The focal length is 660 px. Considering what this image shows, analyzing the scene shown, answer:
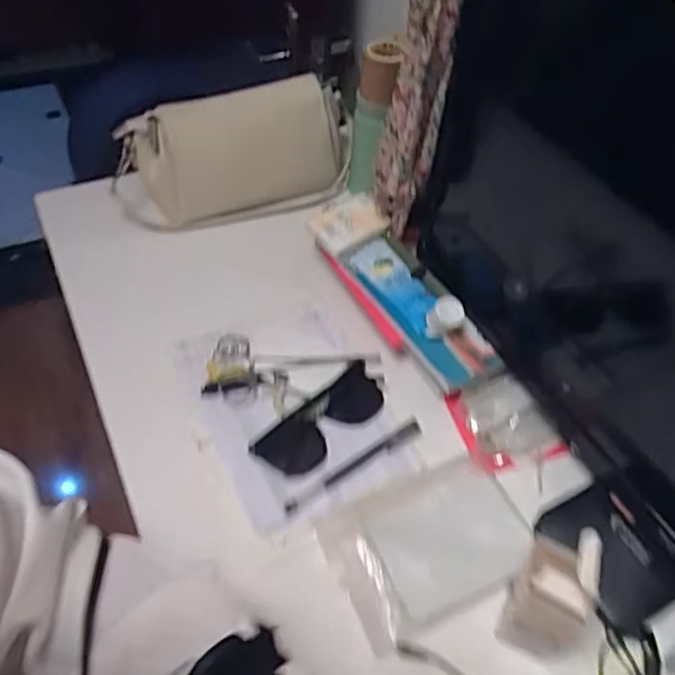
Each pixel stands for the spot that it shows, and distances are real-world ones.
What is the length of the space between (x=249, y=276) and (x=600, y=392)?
365 millimetres

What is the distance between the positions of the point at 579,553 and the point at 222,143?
541 mm

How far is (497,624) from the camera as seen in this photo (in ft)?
1.605

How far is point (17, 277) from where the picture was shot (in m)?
1.735

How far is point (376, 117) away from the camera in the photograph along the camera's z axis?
0.688 metres

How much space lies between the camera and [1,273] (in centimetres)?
174.7

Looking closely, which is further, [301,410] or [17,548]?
[301,410]

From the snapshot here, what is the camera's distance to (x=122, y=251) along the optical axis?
723 mm

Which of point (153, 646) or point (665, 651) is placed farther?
point (665, 651)

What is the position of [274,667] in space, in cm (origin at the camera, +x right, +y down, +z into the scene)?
(-3.1, 16.3, 32.6)

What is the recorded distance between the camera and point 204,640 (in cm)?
33.0

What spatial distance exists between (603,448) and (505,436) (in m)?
0.085

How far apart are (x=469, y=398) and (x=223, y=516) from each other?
0.244 meters

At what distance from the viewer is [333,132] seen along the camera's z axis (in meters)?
0.758

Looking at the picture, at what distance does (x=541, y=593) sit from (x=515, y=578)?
0.094 meters

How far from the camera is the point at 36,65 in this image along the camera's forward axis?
66.75 inches

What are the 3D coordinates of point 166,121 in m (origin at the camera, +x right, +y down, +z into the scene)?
(-0.178, -0.224, 0.687)

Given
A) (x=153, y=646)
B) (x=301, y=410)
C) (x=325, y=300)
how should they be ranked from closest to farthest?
(x=153, y=646) < (x=301, y=410) < (x=325, y=300)

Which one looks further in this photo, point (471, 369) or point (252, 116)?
point (252, 116)

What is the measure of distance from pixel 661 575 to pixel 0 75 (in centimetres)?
191.5

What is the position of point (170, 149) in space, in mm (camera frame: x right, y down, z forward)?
(-180, -202, 711)

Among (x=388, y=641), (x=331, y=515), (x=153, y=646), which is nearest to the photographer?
(x=153, y=646)

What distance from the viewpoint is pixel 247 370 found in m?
0.614
